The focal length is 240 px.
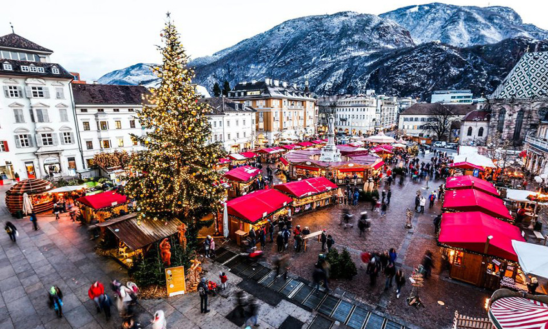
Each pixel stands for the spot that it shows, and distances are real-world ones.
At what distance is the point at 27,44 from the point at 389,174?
152ft

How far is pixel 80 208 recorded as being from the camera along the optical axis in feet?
55.8

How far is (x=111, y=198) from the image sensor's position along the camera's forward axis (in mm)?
16500

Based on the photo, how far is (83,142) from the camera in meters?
31.1

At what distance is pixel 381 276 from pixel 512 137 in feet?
186

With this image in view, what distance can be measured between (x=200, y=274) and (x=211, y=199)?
3892 mm

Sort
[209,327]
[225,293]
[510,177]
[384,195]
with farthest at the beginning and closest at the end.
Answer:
[510,177], [384,195], [225,293], [209,327]

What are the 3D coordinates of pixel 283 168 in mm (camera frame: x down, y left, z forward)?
(480, -1354, 32688)

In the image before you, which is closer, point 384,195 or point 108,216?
point 108,216

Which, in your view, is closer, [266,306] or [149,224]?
[266,306]

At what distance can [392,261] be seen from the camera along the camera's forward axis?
11.0 metres

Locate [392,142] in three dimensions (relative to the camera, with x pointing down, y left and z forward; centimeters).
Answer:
(-363, -1989, 4056)

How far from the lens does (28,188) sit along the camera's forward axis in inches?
717

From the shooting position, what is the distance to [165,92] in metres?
12.3

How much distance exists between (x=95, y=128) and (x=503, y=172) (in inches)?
2046

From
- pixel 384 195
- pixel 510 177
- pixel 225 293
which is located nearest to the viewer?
pixel 225 293

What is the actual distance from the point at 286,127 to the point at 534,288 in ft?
173

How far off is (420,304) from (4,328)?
15.2 m

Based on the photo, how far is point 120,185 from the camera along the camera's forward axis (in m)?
24.0

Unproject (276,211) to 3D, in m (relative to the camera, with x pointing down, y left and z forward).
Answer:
(3.02, -0.15, 15.60)

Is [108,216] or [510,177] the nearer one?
[108,216]

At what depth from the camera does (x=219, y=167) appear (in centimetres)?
2522

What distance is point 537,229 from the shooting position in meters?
16.0
